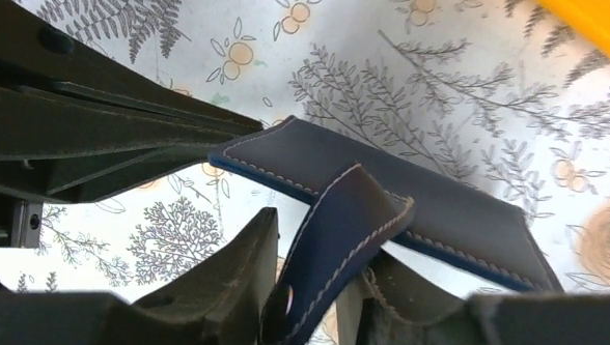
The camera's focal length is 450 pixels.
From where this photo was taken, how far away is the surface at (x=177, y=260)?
9.9 in
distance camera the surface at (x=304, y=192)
5.2 in
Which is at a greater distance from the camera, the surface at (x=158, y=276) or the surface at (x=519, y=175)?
the surface at (x=158, y=276)
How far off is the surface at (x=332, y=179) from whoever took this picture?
4.8 in
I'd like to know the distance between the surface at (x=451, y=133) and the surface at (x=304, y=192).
4.6 in
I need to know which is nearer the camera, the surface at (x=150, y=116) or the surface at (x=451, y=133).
the surface at (x=150, y=116)
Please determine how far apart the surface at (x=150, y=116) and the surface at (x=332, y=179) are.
2.6 in
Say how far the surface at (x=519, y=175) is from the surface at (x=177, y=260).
7.3 in
